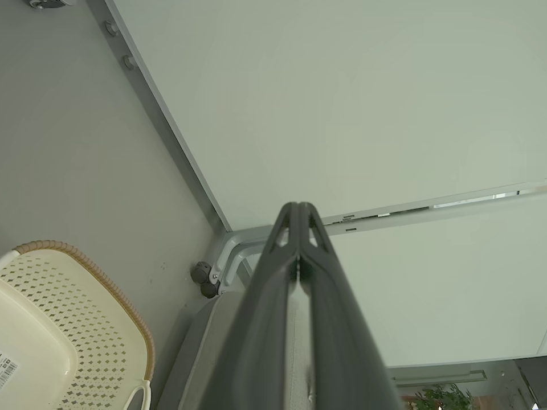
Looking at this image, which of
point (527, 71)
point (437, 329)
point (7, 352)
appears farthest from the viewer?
point (437, 329)

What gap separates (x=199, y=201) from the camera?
1066 mm

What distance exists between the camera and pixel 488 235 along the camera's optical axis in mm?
893

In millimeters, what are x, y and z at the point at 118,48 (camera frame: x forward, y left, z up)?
(818, 441, 450)

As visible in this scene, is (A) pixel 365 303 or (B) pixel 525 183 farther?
(A) pixel 365 303

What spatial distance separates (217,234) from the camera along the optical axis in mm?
1142

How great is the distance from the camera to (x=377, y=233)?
968 mm

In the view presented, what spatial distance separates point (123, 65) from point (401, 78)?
30.56 inches

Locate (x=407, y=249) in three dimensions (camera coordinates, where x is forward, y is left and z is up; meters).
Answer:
(0.980, -0.491, -0.161)

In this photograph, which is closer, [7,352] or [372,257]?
[7,352]

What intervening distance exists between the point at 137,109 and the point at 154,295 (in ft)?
1.769

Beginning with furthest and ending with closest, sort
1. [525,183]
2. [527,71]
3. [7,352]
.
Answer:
[525,183] > [527,71] > [7,352]

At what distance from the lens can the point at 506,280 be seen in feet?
3.168

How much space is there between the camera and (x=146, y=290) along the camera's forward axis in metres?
0.729

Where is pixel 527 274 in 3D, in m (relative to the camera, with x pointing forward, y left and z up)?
(0.936, -0.948, -0.257)

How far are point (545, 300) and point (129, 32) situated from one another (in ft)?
5.544

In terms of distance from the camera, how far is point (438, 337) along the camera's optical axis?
1.179 meters

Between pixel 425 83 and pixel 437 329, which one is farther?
pixel 437 329

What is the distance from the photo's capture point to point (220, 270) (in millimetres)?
957

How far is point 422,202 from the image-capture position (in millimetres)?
886

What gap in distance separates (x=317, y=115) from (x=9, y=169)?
683 millimetres

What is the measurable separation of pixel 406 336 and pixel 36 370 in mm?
1312

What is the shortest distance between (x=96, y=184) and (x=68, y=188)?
0.071 meters
